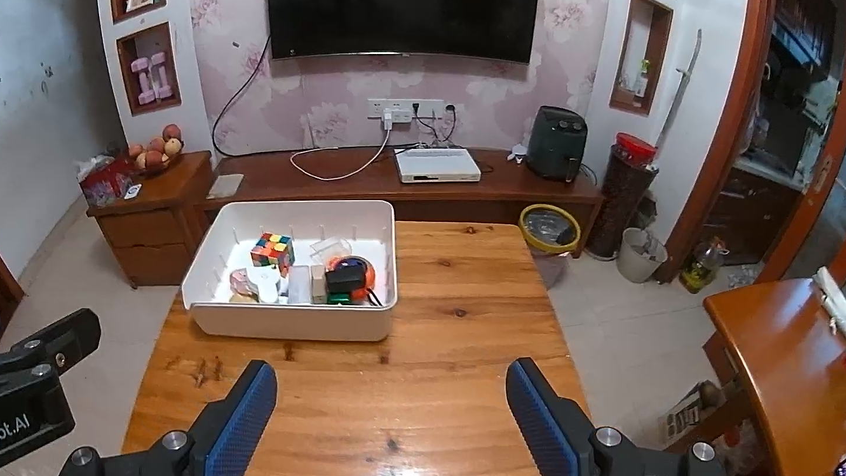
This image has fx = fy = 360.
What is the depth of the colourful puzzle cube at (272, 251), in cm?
61.2
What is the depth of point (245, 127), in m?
1.47
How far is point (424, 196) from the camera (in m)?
1.34
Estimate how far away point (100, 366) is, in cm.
109.4
